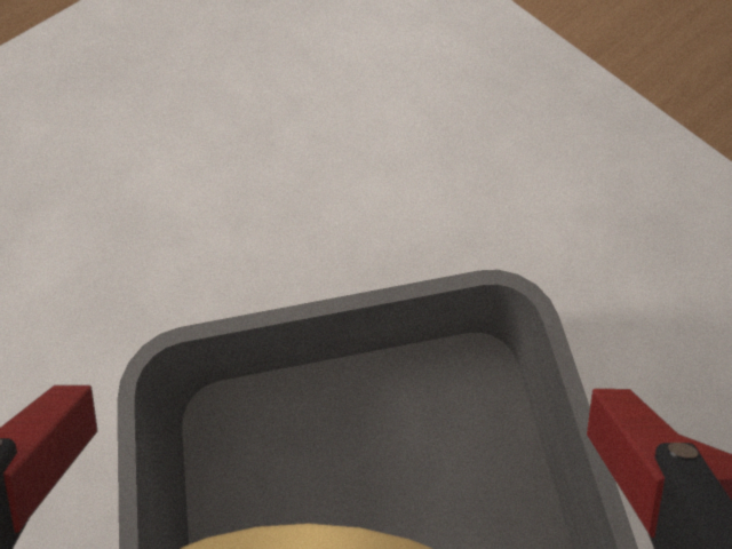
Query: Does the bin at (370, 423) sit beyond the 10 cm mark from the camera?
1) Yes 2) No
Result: 1
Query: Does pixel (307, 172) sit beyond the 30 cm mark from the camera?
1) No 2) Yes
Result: 2
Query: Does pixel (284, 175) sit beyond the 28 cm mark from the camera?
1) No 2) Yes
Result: 2
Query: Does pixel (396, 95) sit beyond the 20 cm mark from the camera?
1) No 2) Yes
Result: 2
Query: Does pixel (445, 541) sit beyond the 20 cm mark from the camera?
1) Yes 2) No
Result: 1
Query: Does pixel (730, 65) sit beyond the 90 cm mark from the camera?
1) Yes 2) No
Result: 1
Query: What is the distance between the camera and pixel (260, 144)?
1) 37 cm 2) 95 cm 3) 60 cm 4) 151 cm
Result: 1
